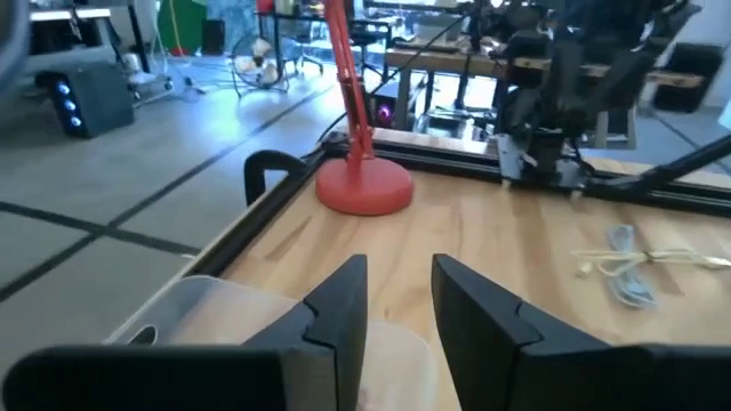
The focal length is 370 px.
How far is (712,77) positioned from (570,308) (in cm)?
25.2

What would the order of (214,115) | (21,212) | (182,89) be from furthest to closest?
(182,89)
(214,115)
(21,212)

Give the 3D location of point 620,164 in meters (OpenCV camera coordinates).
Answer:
(0.440, -0.076, 0.637)

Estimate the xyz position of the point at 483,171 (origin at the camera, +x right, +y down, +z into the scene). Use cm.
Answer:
(19.3, -6.2, 61.6)

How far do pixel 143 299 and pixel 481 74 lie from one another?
1.727 meters

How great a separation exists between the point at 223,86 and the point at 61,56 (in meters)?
1.472

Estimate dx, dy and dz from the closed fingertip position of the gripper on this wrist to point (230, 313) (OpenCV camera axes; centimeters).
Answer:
(-12.0, 6.5, 18.6)

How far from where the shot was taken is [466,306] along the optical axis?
0.078 meters

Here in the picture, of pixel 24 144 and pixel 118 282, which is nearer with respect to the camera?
pixel 118 282

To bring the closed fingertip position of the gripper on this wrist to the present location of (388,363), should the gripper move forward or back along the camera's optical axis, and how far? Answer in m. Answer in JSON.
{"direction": "forward", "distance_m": 0.144}

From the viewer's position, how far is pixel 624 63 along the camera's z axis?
35.9 cm

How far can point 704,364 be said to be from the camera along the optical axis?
0.035m

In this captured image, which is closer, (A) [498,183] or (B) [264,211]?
(B) [264,211]

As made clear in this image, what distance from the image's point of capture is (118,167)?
2.470m

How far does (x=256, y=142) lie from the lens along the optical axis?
9.567ft

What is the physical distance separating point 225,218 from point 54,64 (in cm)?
202.9

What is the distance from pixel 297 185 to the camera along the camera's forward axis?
560 millimetres

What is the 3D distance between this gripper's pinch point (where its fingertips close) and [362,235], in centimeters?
36.3

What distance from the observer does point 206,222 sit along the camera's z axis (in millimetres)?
1961

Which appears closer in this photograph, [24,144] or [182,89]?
[24,144]

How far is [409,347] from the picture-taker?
0.786 ft

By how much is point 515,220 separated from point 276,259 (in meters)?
0.327

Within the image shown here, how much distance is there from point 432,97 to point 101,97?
8.587 feet

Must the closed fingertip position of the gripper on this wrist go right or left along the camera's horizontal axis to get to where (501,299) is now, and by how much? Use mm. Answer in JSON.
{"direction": "right", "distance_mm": 17}

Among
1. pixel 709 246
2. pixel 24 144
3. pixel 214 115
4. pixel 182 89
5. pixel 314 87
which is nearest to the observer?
pixel 709 246

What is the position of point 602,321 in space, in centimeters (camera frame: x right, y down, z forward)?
(23.3, 11.2, 36.4)

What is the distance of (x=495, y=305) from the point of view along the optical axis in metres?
0.072
